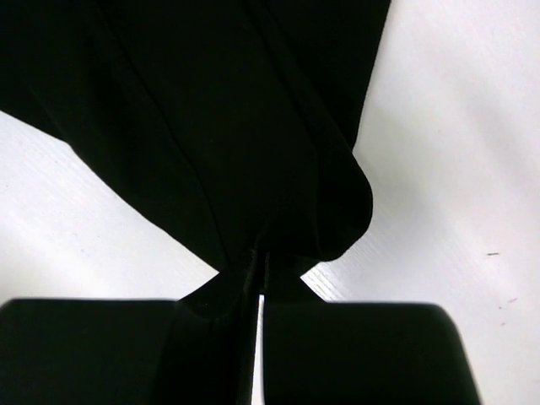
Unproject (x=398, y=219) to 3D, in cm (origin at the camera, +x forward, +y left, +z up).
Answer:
(22.1, -8.1, -1.3)

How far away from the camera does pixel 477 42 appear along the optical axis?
176 mm

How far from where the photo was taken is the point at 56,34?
0.563 feet

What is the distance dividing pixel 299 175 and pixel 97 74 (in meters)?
0.126

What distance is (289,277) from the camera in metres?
0.095

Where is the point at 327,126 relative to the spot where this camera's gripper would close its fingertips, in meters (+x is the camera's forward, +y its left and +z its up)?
(0.037, -0.034, 0.061)

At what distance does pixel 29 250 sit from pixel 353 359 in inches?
11.31

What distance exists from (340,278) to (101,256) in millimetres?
177

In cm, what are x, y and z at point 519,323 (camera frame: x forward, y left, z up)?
(25.4, -18.7, -9.6)

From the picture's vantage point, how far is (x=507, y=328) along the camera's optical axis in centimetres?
25.6

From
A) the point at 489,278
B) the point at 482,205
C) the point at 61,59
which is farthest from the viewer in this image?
the point at 489,278

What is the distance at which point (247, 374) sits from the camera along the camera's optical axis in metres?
0.066

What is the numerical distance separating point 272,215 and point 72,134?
127 mm

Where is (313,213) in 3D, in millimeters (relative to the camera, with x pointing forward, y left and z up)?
(198, -21, -8)

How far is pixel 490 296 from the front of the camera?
24.4 centimetres

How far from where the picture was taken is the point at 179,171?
0.202 metres

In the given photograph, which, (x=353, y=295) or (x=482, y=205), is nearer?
(x=482, y=205)

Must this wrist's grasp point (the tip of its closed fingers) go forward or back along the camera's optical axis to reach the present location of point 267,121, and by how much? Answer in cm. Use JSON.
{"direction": "forward", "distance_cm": 3.8}

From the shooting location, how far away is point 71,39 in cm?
17.3

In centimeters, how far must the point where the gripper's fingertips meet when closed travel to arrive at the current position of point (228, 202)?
6.5

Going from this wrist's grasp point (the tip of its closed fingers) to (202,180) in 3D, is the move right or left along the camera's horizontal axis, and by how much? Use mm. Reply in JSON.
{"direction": "left", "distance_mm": 40}

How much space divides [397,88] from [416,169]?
0.169ft

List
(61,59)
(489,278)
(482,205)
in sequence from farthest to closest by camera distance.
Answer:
(489,278) > (482,205) > (61,59)

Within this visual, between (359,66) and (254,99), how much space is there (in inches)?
2.34

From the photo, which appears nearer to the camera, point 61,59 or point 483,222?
point 61,59

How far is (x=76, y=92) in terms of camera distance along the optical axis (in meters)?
0.182

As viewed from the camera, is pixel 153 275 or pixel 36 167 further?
pixel 153 275
